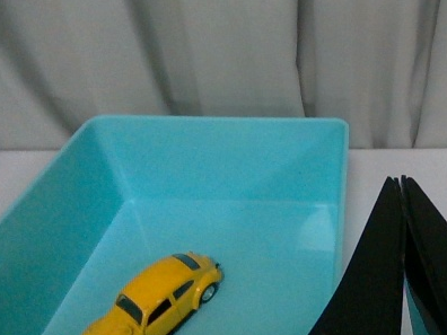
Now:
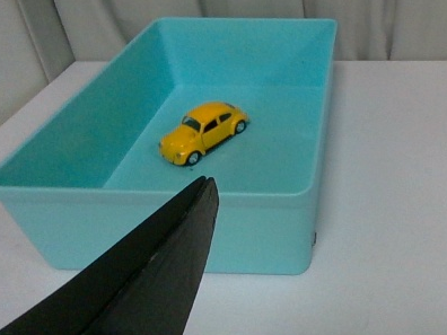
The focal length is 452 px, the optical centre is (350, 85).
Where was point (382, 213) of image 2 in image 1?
hidden
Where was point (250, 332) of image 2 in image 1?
out of view
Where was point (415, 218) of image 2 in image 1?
hidden
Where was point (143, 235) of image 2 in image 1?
on the gripper
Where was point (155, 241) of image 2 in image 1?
on the gripper
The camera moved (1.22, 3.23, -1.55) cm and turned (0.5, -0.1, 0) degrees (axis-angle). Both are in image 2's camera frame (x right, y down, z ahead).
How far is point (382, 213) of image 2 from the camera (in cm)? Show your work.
Same point in image 1: hidden, so can't triangulate
Depth ≈ 42.4 cm
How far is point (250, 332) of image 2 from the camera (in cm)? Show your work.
Same point in image 1: out of view, so can't triangulate
Depth ≈ 32.4 cm
